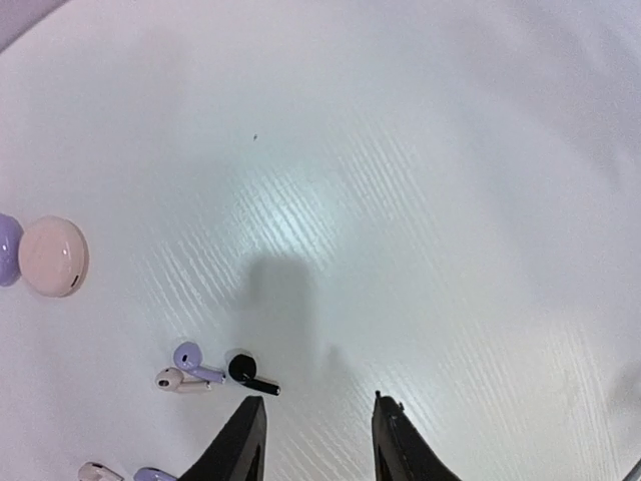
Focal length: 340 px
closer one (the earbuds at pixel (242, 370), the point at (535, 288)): The earbuds at pixel (242, 370)
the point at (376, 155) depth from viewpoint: 20.0 cm
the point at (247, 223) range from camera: 18.9 cm
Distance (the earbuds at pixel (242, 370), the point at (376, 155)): 14.8 cm
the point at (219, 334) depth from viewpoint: 18.4 cm
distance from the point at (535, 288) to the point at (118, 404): 29.2 cm
